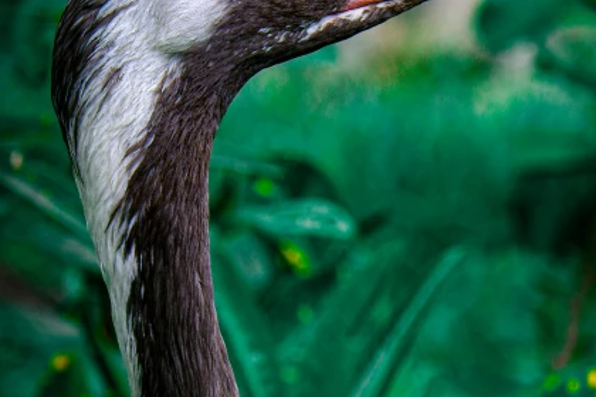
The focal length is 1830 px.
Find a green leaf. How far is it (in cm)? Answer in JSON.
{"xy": [300, 219], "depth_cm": 100.7}
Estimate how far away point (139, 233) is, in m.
0.69
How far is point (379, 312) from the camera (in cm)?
101.3
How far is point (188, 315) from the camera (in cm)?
69.2
